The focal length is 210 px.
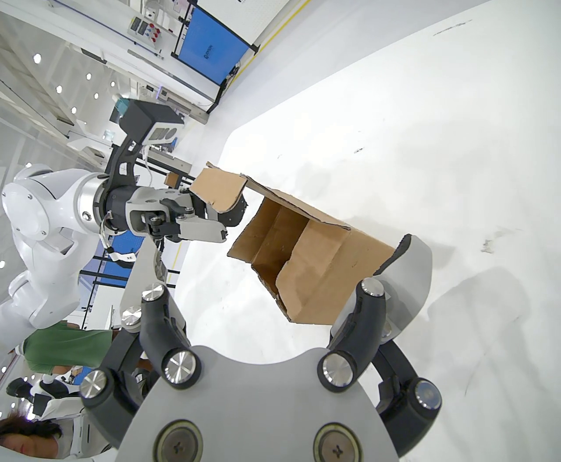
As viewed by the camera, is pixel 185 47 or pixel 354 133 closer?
pixel 354 133

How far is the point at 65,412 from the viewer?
0.804 metres

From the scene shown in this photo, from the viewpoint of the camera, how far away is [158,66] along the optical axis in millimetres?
3307

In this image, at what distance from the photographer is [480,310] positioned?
0.399ft

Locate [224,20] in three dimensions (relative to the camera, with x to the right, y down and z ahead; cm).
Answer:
(-56.4, -259.5, 253.5)

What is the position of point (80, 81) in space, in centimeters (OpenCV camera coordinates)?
(-358.6, -272.9, 375.0)

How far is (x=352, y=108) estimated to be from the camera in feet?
0.898

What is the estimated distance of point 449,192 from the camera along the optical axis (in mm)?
156

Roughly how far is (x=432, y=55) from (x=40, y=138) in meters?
6.215

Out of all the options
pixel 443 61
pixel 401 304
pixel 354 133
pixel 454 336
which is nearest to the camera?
pixel 401 304

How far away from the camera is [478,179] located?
0.141 metres

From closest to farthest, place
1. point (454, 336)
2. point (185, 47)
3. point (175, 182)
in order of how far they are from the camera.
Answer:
point (454, 336) → point (175, 182) → point (185, 47)

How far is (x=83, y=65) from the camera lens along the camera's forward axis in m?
3.617

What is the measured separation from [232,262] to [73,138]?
19.266 ft

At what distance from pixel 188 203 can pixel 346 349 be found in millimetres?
247

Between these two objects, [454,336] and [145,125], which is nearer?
[454,336]

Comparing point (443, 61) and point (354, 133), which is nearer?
point (443, 61)

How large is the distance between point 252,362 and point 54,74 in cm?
565.9

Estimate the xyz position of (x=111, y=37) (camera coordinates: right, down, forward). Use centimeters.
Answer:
(-227.4, -270.0, 280.9)

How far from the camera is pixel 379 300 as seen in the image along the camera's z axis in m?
0.075

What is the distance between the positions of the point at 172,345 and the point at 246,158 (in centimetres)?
50.0

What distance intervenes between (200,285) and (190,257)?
0.541 feet

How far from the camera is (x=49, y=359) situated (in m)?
1.450
